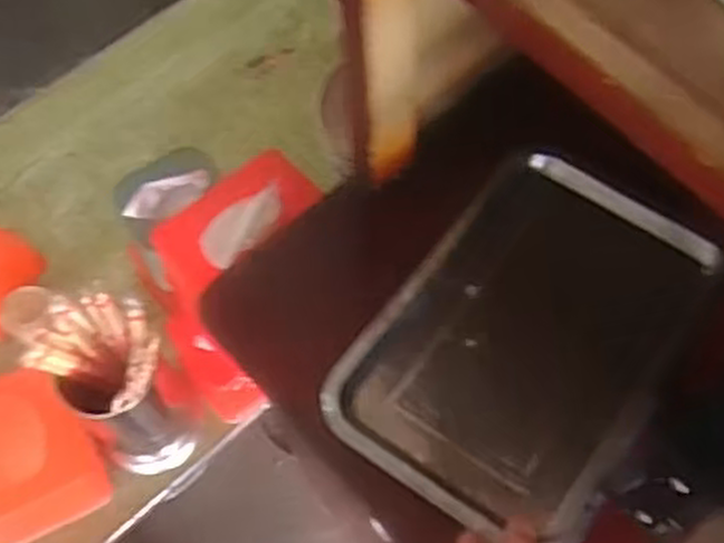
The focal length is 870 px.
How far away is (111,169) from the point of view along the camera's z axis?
1.064 meters

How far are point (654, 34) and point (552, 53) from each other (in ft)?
0.155

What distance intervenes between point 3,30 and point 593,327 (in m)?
1.469

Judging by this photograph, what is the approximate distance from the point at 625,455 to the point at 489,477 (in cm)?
9.3

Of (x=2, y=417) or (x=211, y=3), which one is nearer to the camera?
(x=2, y=417)

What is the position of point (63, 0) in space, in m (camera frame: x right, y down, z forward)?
(-0.577, -0.525, 1.739)

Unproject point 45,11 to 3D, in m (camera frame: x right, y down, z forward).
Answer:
(-0.611, -0.502, 1.737)

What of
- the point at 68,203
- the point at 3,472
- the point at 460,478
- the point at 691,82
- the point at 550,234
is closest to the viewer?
the point at 691,82

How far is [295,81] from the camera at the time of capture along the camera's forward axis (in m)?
1.083

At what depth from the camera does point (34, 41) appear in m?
1.759

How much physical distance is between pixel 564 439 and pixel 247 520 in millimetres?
769

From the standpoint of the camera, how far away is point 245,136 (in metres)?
1.063

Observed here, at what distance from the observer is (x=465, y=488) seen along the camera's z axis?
1.922ft

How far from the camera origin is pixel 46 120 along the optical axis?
3.617 ft

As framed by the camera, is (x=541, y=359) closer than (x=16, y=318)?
Yes

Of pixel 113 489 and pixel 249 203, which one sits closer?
pixel 249 203

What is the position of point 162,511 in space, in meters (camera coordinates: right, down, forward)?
(-0.280, 0.338, 1.243)

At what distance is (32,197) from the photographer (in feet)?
3.417

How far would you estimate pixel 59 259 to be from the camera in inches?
39.26

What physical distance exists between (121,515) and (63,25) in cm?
117.7

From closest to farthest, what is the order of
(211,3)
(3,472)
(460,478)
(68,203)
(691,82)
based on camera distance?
(691,82)
(460,478)
(3,472)
(68,203)
(211,3)

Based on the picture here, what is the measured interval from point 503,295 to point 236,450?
0.721m

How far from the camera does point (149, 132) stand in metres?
1.089
